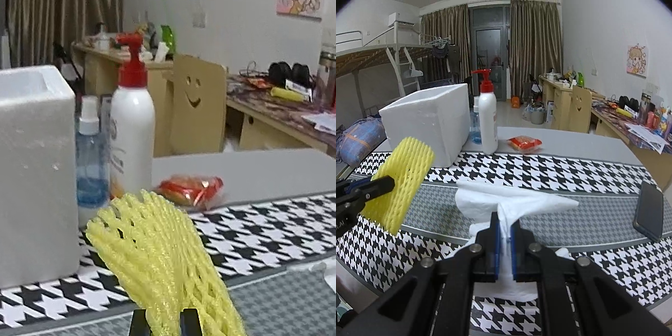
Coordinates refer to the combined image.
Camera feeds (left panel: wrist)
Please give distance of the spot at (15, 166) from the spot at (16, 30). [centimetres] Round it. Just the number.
354
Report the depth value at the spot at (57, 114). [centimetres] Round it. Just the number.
23
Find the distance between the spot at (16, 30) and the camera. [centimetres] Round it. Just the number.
312
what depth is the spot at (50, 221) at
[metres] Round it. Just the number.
0.26
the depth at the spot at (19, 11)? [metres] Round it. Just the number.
3.06
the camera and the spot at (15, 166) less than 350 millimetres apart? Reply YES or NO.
YES
